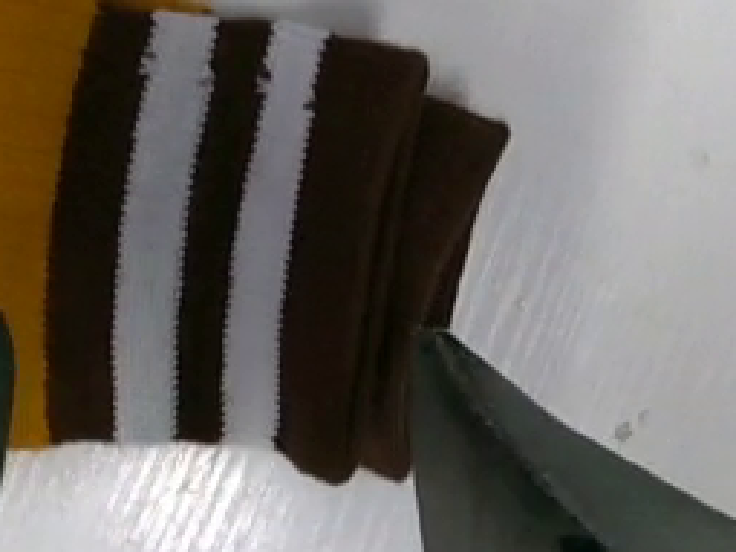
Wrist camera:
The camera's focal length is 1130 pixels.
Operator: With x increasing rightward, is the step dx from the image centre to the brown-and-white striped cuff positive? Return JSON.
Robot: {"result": "no"}
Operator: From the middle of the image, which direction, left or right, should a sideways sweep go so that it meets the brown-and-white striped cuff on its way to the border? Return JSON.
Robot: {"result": "left"}
